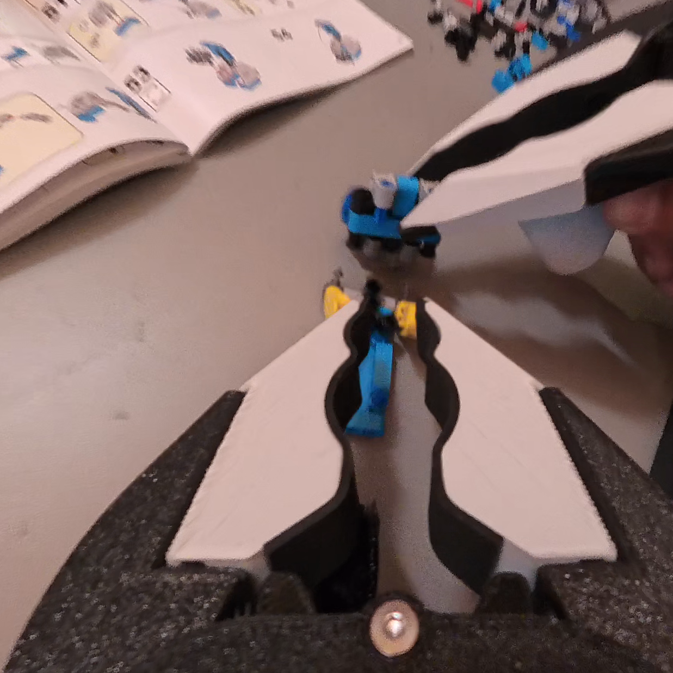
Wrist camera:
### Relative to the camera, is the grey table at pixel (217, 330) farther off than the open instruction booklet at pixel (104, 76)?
no

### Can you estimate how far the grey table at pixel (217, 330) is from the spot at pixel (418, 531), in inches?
That's roughly 4.3 inches.

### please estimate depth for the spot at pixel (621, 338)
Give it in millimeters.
Maybe 222 millimeters.

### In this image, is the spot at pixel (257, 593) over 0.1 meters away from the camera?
no

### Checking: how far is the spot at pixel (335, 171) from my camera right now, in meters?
That's 0.234 meters.

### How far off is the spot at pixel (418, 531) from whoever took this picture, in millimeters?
Approximately 161 millimeters.

